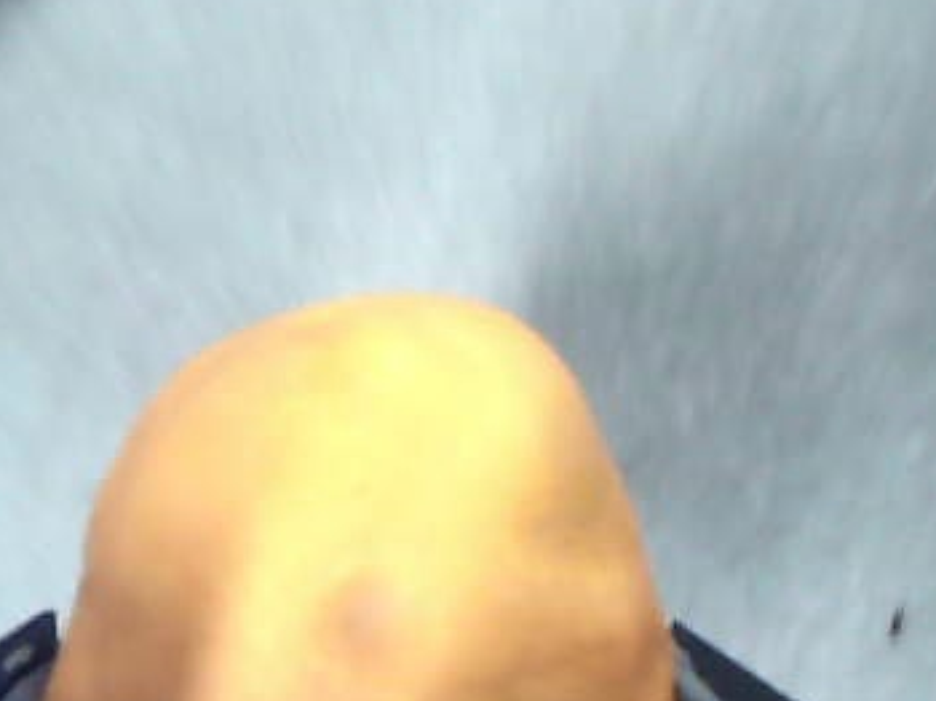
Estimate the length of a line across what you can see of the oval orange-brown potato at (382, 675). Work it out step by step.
Physical size ≈ 5.3 cm
Edge pixels: (54, 675), (672, 675)
Size in the image = 672 - 54 = 618 px
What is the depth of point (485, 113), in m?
0.25
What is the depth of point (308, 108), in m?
0.25
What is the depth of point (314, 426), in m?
0.10
